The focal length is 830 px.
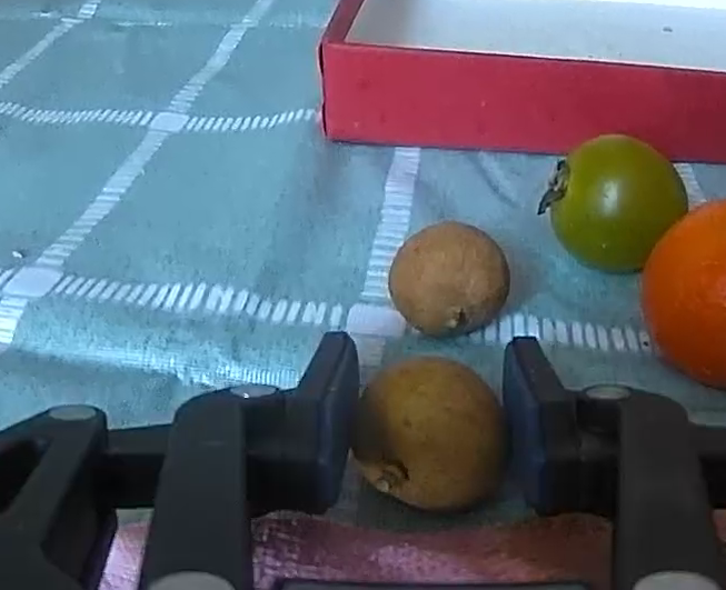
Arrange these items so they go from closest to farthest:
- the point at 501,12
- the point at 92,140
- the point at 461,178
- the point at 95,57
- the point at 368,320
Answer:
the point at 368,320 → the point at 461,178 → the point at 92,140 → the point at 95,57 → the point at 501,12

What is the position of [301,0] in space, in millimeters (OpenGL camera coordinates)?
(-33, 150, -406)

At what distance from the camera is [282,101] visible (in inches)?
11.95

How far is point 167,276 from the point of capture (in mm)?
213

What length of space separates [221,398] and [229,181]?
0.523 feet

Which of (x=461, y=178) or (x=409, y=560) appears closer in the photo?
(x=409, y=560)

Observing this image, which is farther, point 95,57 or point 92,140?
point 95,57

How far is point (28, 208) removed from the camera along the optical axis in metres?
0.242

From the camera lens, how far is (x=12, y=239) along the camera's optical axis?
0.227 m

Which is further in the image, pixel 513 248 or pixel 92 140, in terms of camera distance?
pixel 92 140

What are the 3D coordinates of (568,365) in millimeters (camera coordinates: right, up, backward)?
(45, -16, -181)

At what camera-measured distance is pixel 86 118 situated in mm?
296

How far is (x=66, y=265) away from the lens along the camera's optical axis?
0.216 meters

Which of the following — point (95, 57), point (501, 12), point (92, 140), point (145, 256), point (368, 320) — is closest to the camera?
point (368, 320)

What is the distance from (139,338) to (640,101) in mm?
166

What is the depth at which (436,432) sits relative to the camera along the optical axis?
0.130 metres

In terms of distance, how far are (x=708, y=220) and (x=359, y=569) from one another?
0.344 ft

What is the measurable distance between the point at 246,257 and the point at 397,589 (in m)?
0.160

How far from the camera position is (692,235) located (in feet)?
0.551

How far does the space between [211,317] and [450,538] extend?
9.0cm

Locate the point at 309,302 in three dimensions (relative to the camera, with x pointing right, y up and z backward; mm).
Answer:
(-13, -2, -204)

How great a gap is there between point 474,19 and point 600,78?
0.146 meters

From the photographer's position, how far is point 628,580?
0.066 meters
